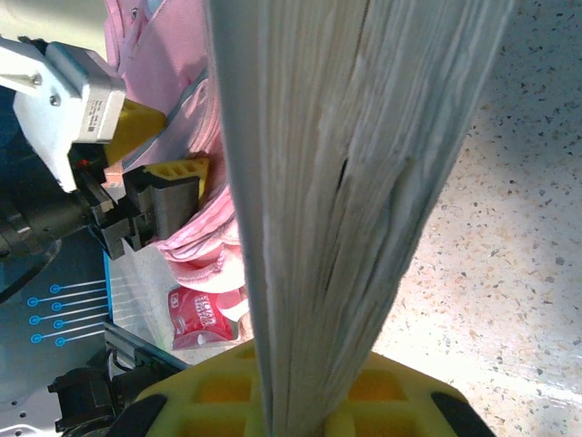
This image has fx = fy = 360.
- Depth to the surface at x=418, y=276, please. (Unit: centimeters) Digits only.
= 22.3
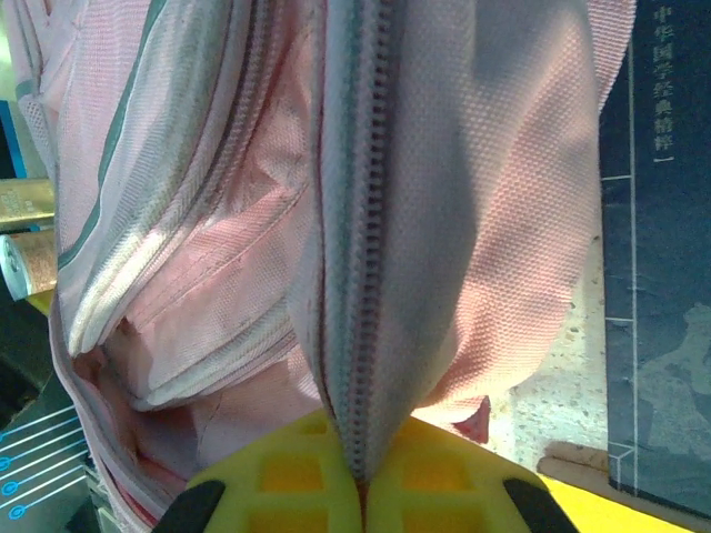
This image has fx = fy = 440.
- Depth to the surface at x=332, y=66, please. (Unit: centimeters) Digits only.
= 6.1
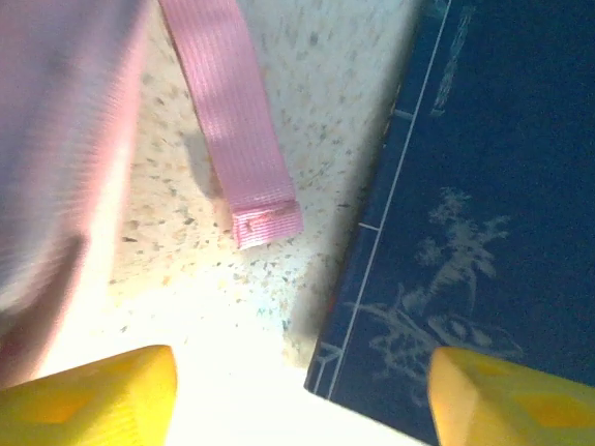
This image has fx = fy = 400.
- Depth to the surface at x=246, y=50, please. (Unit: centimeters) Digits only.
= 14.8
